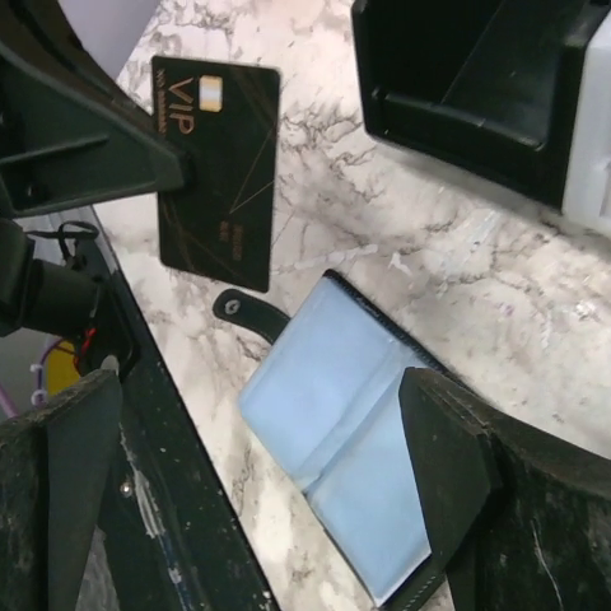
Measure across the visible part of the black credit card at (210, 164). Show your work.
Real size ≈ 8.2 cm
Endpoints: (204, 275), (216, 62)
Size in pixels = √((216 − 204)² + (275 − 62)²) = 213 px
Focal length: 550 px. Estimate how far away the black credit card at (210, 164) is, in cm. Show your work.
Distance = focal length × real size / size in pixels = 550 × 8.2 / 213 = 21.2 cm
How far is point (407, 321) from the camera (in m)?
0.285
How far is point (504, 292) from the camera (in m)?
0.253
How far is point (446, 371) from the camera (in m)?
0.260
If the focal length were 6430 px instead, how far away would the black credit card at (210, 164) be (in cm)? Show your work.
Distance = focal length × real size / size in pixels = 6430 × 8.2 / 213 = 247.5 cm
